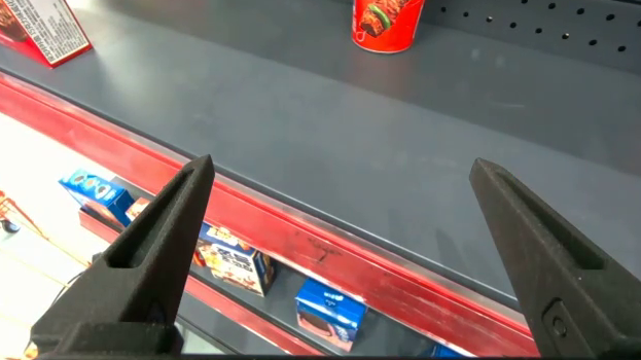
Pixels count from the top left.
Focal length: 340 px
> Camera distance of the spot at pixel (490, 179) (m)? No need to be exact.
0.11 meters
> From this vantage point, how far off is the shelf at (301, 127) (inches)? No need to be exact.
11 inches
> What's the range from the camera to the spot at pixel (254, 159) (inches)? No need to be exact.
10 inches
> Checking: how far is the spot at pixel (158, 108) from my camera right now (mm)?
290 millimeters
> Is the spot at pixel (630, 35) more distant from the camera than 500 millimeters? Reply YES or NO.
NO
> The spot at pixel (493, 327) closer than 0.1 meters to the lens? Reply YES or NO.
NO
